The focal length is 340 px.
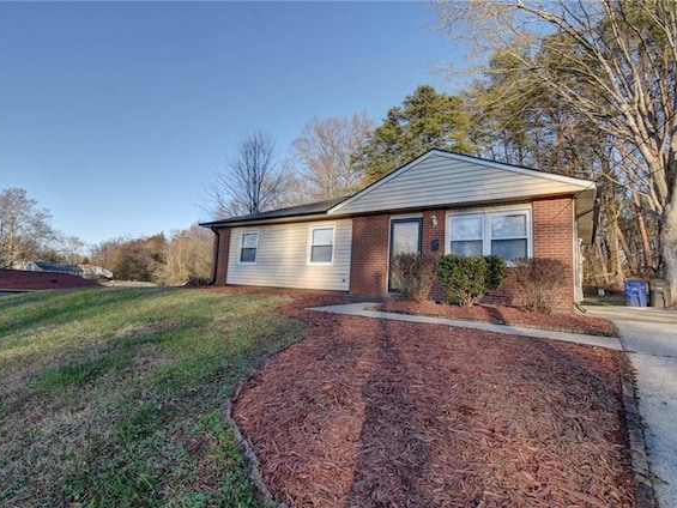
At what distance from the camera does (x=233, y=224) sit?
505 inches

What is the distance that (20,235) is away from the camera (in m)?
37.0

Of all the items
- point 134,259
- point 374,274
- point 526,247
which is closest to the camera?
point 526,247

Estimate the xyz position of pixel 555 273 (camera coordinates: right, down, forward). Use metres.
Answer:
(3.63, 0.33, 5.71)

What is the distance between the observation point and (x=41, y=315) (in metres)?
6.93

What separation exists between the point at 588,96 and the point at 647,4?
308cm

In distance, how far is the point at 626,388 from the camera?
274cm

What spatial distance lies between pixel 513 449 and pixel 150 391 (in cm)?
278

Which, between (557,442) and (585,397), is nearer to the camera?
(557,442)

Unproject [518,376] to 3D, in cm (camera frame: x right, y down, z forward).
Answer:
(148, 101, 280)

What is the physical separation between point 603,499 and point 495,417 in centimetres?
64

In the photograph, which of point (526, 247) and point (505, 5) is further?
point (505, 5)

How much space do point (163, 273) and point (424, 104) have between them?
20696mm

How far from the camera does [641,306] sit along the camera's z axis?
35.1ft

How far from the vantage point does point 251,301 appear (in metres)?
7.25

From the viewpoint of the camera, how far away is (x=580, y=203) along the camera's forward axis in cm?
775

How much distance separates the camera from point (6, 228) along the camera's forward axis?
36206mm

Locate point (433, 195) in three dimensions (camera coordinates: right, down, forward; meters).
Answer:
(2.39, -1.47, 8.56)

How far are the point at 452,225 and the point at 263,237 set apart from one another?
263 inches

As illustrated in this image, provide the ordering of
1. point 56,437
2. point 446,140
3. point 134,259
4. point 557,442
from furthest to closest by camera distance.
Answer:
point 134,259
point 446,140
point 56,437
point 557,442

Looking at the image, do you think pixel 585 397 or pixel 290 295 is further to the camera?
pixel 290 295

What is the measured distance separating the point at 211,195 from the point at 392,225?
693 inches

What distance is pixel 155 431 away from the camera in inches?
90.3
